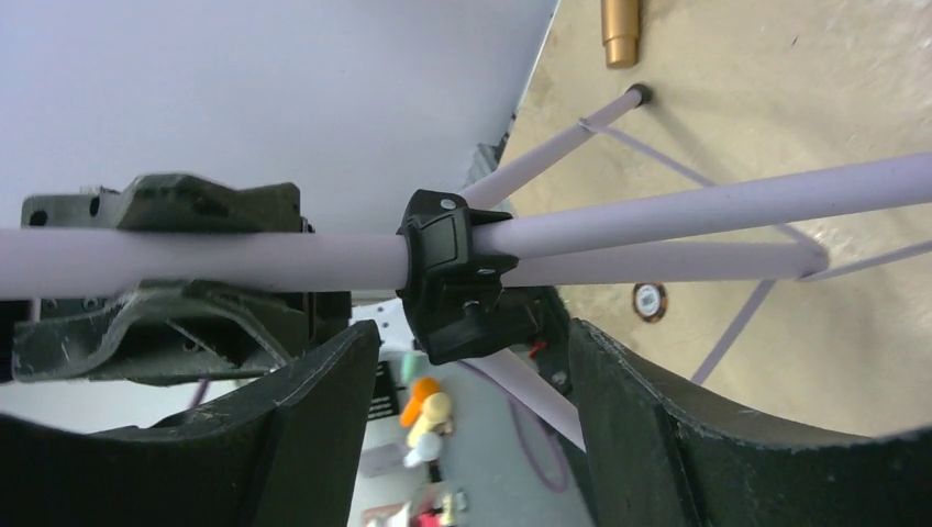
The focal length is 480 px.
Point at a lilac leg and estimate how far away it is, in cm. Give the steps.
Position in the image: (888, 183)
Edge pixels: (701, 189), (708, 233)
Size in the image = sqrt((708 - 701)**2 + (233 - 189)**2) = 45 px
True size ~ 1.3 cm
Distance from the camera = focal length * true size / size in the image = 480 * 1.3 / 45 = 13.9 cm
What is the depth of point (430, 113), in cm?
65.7
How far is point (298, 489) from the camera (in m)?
0.083
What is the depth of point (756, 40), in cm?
32.1
